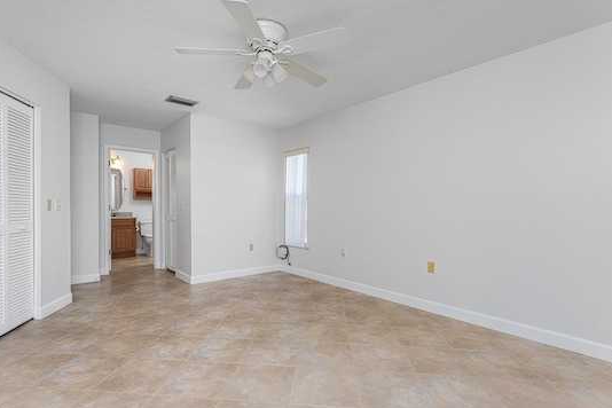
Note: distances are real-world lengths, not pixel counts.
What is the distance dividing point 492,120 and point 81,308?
462 cm

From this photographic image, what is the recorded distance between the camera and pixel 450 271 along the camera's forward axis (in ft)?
9.94

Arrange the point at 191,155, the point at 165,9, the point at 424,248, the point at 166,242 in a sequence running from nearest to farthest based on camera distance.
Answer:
the point at 165,9
the point at 424,248
the point at 191,155
the point at 166,242

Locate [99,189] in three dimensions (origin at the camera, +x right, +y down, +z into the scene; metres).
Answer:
(-3.19, -0.23, 4.84)

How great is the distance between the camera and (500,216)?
2687 millimetres

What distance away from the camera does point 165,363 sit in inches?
86.8

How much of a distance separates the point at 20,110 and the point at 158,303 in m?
2.33

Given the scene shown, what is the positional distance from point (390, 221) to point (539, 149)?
162 cm

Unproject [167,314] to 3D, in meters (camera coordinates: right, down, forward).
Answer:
(-1.42, 1.14, 3.22)

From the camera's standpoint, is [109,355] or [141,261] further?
[141,261]

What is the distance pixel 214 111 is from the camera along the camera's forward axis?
4350 millimetres

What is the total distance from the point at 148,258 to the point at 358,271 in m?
5.01

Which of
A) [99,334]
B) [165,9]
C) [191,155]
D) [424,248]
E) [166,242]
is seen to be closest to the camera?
[165,9]

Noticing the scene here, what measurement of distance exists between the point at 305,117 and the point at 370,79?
5.09 feet

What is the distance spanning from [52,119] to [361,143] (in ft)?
11.4

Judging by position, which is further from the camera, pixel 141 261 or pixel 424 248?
pixel 141 261

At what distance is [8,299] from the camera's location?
276 centimetres

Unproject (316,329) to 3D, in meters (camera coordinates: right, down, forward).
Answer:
(0.10, 1.14, 2.79)

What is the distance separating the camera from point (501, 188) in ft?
8.81

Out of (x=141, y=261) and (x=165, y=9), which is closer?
(x=165, y=9)

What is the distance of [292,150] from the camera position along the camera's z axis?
5058mm

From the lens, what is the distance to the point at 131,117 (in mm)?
4665

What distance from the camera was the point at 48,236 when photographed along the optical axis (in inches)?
127
